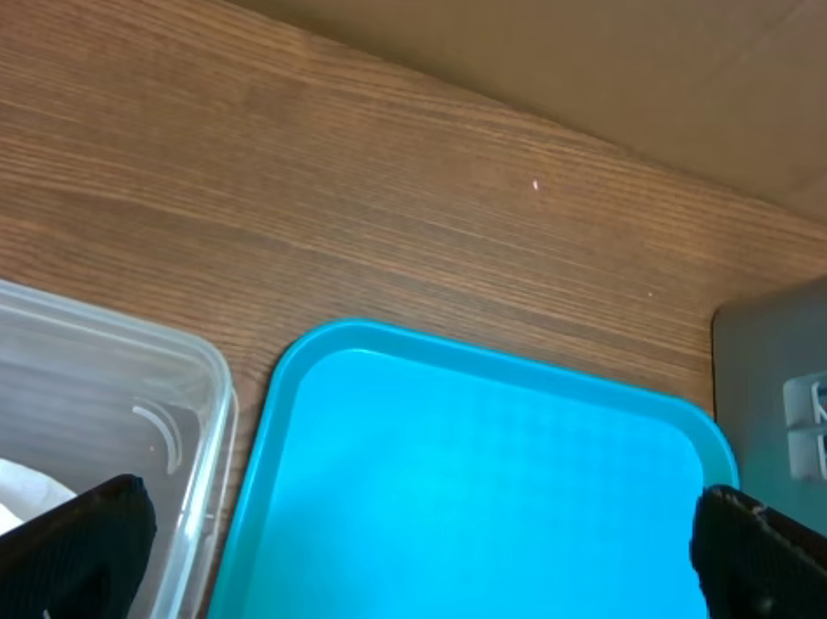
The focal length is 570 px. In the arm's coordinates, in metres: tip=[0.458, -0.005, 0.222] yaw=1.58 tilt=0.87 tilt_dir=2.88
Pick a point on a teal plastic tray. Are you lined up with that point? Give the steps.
Teal plastic tray: at (476, 479)
Where the gripper would land if it went straight down: (288, 517)
Gap right in the image ≈ 0.106 m
Gap up in the image ≈ 0.022 m
Image right, in the arm's axes = (cos(yaw), sin(yaw)) = (cos(1.58), sin(1.58)) = (-0.009, 1.000)
Image up, in the arm's axes = (-sin(yaw), cos(yaw)) = (-1.000, -0.009)
Move = gap right × image right + gap up × image up = 0.106 × (-0.009, 1.000) + 0.022 × (-1.000, -0.009) = (-0.023, 0.106) m
New position = tip + move = (0.458, -0.005) + (-0.023, 0.106) = (0.435, 0.101) m
Distance to move = √((-0.023)² + 0.106²) = 0.108 m
Lined up (within 0.02 m)? 0.108 ≥ 0.02, so no
